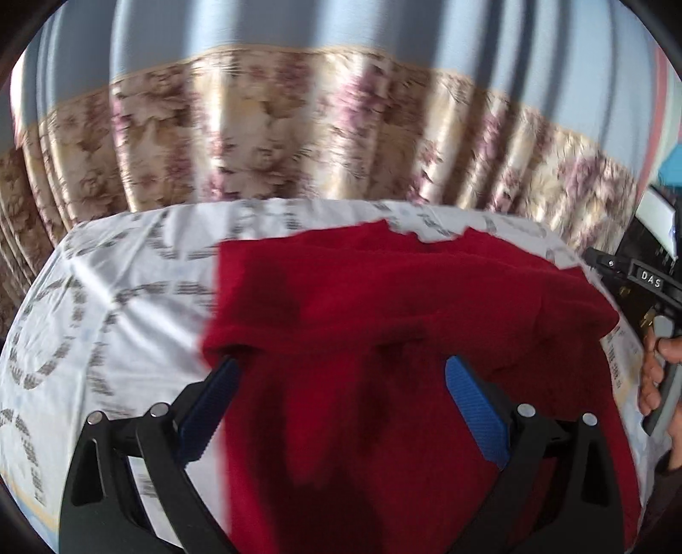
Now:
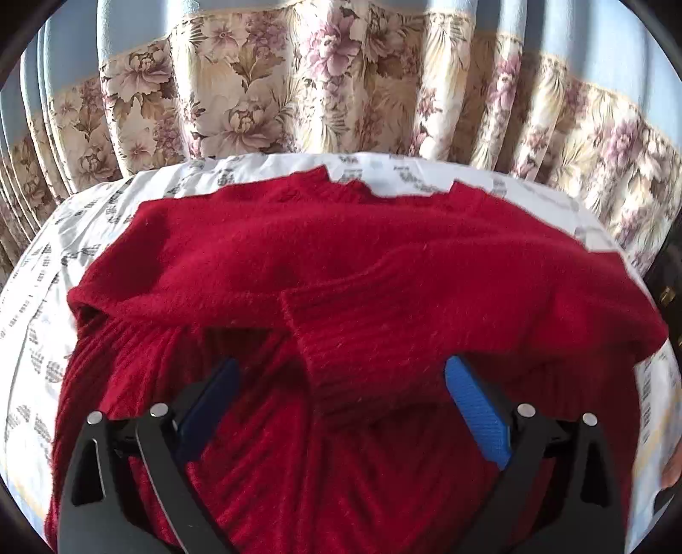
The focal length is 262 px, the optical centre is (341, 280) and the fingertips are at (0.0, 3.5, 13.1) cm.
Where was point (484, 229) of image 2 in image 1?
[496, 267]
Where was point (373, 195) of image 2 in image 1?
[420, 242]
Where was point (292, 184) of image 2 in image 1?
[366, 234]
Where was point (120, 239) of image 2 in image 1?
[240, 282]
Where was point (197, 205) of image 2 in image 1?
[291, 249]
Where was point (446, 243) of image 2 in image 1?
[473, 278]
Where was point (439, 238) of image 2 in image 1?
[468, 275]
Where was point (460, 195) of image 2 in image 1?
[473, 239]
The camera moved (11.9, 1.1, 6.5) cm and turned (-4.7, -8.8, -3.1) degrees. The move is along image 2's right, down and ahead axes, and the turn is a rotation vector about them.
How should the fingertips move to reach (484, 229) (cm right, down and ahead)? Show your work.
In image 1: (496, 267)
Lens distortion: too large to triangulate
Depth by eye ≈ 15.9 cm
Right of the camera ≈ 9.8 cm
Down from the camera ≈ -3.5 cm
From the fingertips = (right, down, depth) - fingertips = (9.8, -3.5, 15.9) - (0.0, 3.5, 13.1) = (9.8, -7.0, 2.8) cm
Between the fingers? no
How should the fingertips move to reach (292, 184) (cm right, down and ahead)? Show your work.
In image 1: (366, 234)
Lens distortion: small
Without the rotation = (366, 234) rotated by (4.7, 8.8, 3.1) degrees = (412, 212)
Shift in x = 412 - 292 = 120 px
Pixels from centre = 412 - 341 = 71 px
Depth = (focal length · move right - pixels from centre · move ahead) / shift = (262 · 11.9 - 71 · 6.5) / 120 = (3117.8 - 461.5) / 120 = 2656.3 / 120 = 22.1 cm
Right of the camera ≈ -4.4 cm
Down from the camera ≈ -8.6 cm
From the fingertips = (right, down, depth) - fingertips = (-4.4, -8.6, 22.1) - (0.0, 3.5, 13.1) = (-4.4, -12.1, 9.0) cm
Between the fingers? no
